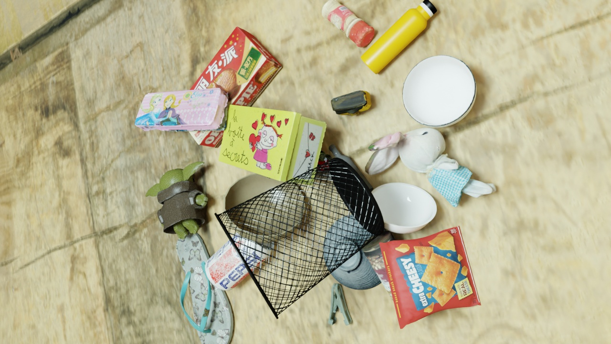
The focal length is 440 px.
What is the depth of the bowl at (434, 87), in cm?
71.2
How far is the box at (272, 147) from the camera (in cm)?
81.7
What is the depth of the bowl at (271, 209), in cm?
83.2
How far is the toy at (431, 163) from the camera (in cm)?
70.1
